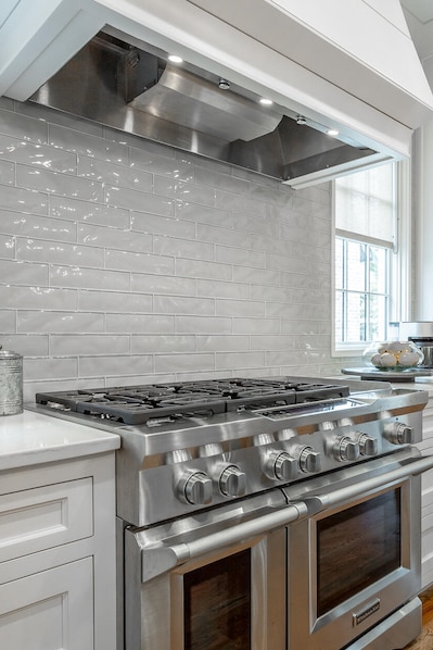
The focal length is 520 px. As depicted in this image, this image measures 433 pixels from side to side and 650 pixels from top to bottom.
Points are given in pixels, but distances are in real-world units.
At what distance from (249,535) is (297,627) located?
1.29 feet

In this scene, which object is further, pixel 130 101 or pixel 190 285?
pixel 190 285

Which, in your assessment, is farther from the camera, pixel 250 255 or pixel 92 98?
pixel 250 255

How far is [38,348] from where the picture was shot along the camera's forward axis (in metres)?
1.60

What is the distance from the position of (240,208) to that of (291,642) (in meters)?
1.61

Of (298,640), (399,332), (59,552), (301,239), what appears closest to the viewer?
(59,552)

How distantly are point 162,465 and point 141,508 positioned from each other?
0.31 ft

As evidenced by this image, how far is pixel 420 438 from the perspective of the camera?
1.89m

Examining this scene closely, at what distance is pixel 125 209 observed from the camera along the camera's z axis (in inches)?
72.0

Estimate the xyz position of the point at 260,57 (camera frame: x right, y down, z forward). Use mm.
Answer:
(126, -743, 1474)

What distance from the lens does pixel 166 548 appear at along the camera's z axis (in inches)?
40.9

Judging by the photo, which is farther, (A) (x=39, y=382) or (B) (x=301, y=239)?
(B) (x=301, y=239)

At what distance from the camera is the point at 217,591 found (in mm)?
1193

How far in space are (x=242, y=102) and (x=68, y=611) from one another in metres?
1.55

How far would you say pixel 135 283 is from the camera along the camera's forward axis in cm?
185

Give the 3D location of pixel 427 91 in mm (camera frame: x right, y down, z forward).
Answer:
(800, -879, 1972)

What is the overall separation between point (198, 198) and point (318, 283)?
843 millimetres

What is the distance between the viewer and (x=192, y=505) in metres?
1.13

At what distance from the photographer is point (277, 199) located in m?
2.40

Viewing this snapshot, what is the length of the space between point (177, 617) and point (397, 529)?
101cm

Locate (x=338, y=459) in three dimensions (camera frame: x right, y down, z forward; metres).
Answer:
(0.36, 0.39, 1.49)

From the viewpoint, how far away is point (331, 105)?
1676 millimetres

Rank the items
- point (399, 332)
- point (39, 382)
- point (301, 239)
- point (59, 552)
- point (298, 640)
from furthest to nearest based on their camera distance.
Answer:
point (399, 332) > point (301, 239) > point (39, 382) > point (298, 640) > point (59, 552)
